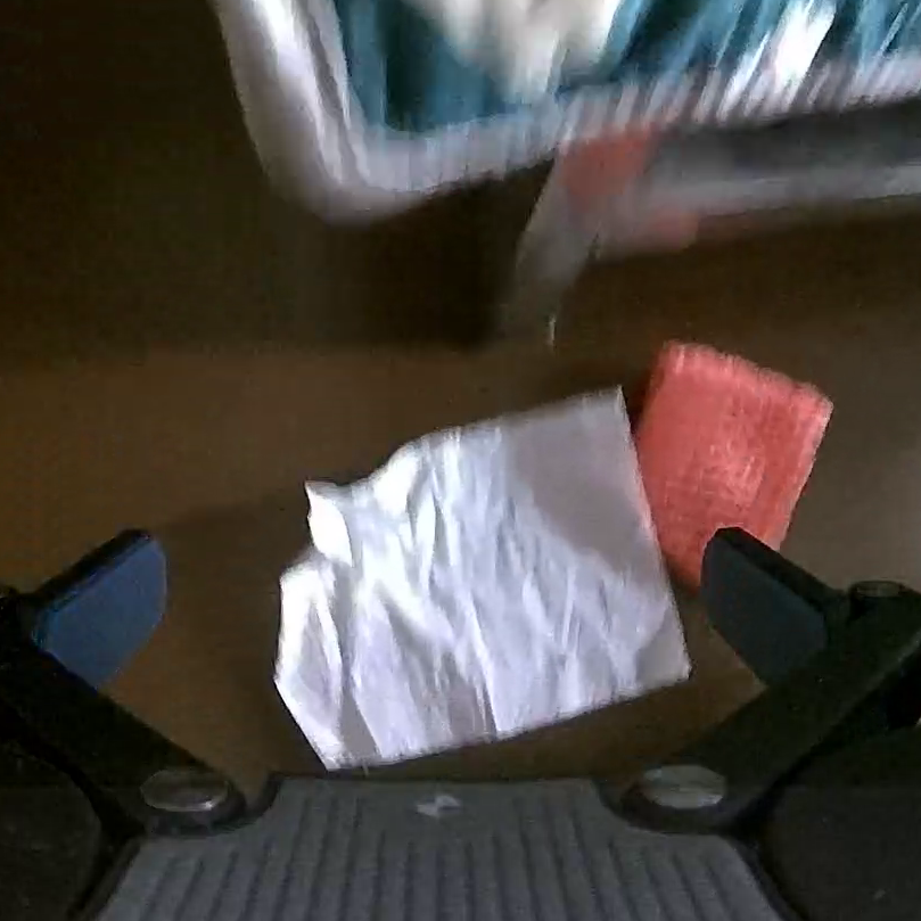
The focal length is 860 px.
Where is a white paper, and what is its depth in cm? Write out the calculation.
Pixel: (484, 590)
Edges: (423, 438), (499, 735)
Span in pixels = sqrt((499 - 423)^2 + (735 - 438)^2) = 307 px
Actual span ≈ 13.6 cm
Distance from the camera = focal length * actual span / span in pixels = 860 * 13.6 / 307 = 38.1 cm
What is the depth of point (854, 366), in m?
0.42
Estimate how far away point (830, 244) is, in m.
0.45
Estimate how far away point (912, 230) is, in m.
0.46
